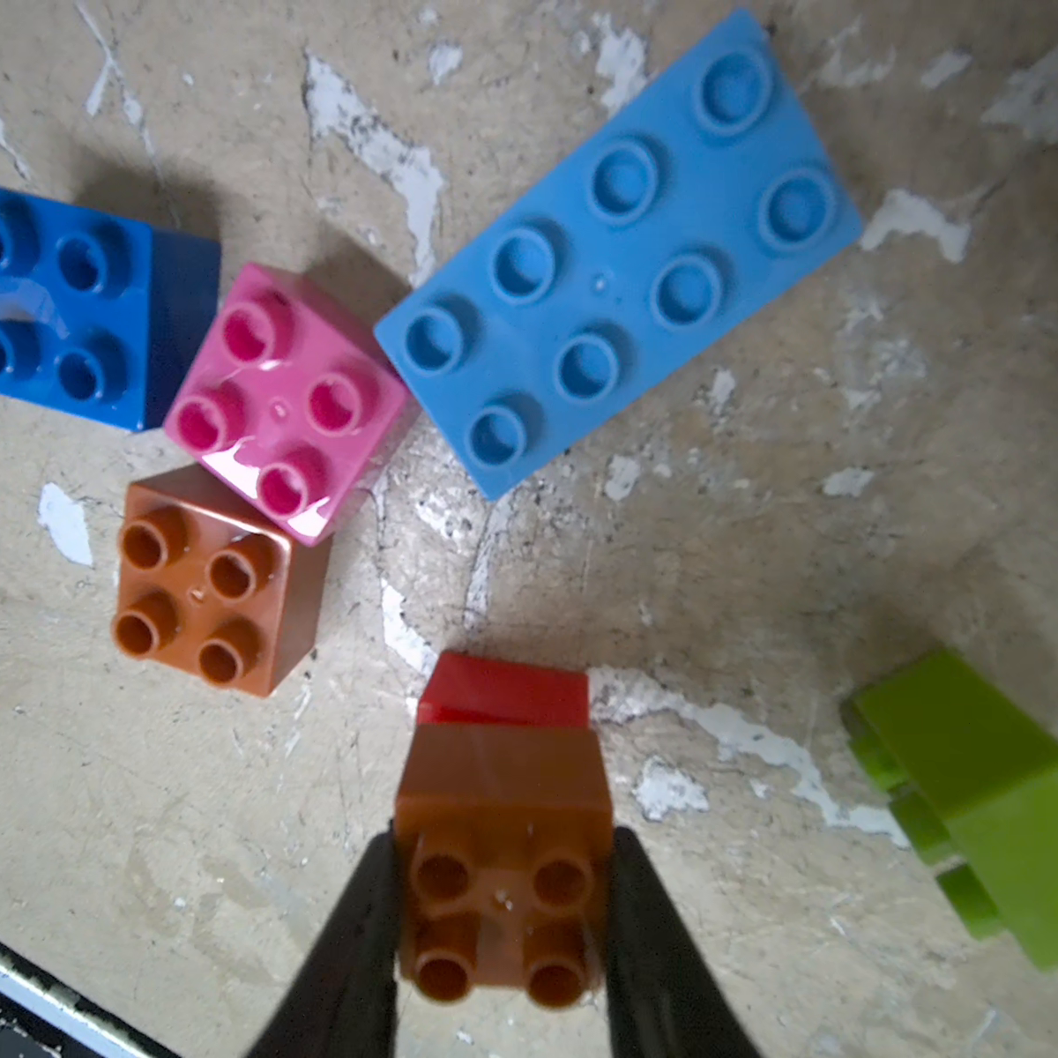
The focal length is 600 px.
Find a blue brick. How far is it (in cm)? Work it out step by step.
Position in the image: (81, 301)
Opposite edges: (51, 408), (101, 212)
Apparent size = √((101 - 51)² + (408 - 212)²) = 202 px
Actual size ≈ 3.2 cm
Distance from the camera = focal length · actual size / apparent size = 600 · 3.2 / 202 = 9.5 cm
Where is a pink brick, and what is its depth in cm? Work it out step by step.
Position in the image: (288, 402)
Opposite edges: (207, 338), (376, 467)
Apparent size = √((376 - 207)² + (467 - 338)²) = 213 px
Actual size ≈ 3.3 cm
Distance from the camera = focal length · actual size / apparent size = 600 · 3.3 / 213 = 9.3 cm
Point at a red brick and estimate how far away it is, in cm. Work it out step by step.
Position in the image: (502, 688)
Opposite edges: (425, 687), (588, 692)
Apparent size = √((588 - 425)² + (692 - 687)²) = 163 px
Actual size ≈ 3.2 cm
Distance from the camera = focal length · actual size / apparent size = 600 · 3.2 / 163 = 11.8 cm
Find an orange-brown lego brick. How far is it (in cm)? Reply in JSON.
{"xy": [502, 824], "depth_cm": 8.4}
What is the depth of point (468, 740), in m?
0.098
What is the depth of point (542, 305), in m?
0.087
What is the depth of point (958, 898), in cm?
9.7
